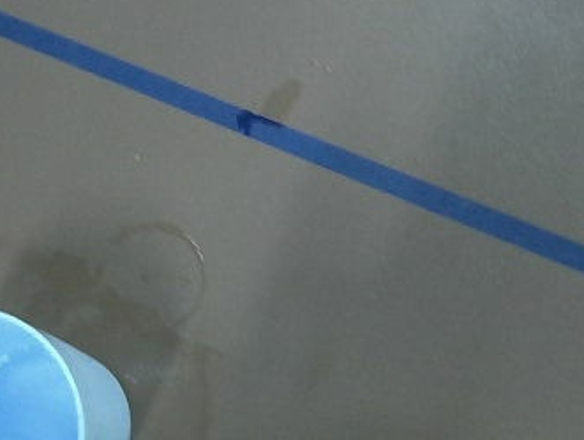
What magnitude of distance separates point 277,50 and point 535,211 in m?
0.130

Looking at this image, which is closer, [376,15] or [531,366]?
[531,366]

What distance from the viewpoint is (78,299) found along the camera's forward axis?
34.3 cm

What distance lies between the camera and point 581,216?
32.7cm

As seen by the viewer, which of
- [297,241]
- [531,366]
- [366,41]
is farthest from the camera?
[366,41]

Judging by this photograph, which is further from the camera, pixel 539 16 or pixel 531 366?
pixel 539 16

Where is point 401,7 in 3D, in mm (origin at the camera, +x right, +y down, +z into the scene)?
(48, -93, 362)

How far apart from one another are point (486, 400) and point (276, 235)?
0.351ft

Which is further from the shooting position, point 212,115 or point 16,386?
point 212,115

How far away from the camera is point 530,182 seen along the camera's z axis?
0.333m

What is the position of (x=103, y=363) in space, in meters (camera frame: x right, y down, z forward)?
(-0.078, 0.059, 0.333)

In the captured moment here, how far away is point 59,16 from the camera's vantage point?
1.227ft

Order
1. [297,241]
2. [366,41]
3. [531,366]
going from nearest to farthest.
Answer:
[531,366] → [297,241] → [366,41]

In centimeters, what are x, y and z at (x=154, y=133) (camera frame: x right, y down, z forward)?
(-6.0, -3.7, 35.7)

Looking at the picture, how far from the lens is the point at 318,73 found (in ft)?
1.172

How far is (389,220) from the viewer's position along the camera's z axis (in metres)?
0.336

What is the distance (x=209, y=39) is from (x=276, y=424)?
0.556 feet

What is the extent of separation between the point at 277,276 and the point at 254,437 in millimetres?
65

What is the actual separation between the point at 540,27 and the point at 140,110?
0.579ft

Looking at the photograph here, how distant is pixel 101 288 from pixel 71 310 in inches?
0.60

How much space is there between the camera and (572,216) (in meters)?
0.328

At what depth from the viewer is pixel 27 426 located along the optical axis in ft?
1.026

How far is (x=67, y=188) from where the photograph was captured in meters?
0.356
